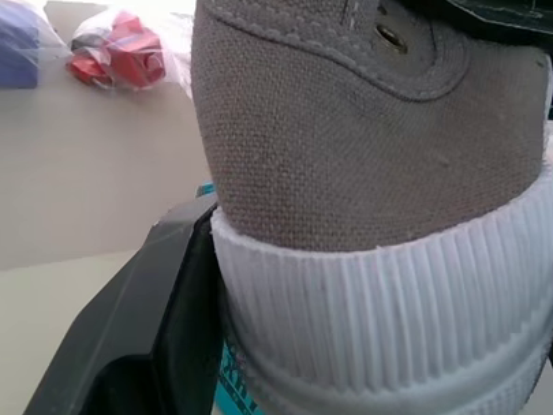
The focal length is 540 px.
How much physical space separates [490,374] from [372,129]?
0.036 metres

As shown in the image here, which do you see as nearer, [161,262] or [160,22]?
[161,262]

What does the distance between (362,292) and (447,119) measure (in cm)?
2.8

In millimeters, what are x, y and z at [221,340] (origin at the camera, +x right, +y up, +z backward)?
(-8, -20, -85)

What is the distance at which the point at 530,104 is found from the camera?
7.9cm

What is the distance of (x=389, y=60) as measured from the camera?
0.248 feet

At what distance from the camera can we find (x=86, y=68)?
0.450m

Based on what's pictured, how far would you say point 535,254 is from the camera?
0.226 ft

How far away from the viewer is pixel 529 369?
73 millimetres

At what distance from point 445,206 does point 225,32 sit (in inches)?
1.46

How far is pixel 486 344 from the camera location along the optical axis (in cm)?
6.7

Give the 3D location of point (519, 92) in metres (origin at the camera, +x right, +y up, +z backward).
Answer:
(0.038, 0.018, -0.079)

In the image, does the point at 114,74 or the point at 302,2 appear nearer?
the point at 302,2

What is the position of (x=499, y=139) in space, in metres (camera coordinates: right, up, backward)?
(0.031, 0.010, -0.073)

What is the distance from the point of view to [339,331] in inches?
2.58

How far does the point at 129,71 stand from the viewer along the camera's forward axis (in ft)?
1.407

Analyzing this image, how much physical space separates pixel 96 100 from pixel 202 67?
39.7cm

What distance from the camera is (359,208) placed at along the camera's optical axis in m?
0.065

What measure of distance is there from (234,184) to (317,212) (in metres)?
0.012

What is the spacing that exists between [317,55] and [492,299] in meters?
0.039
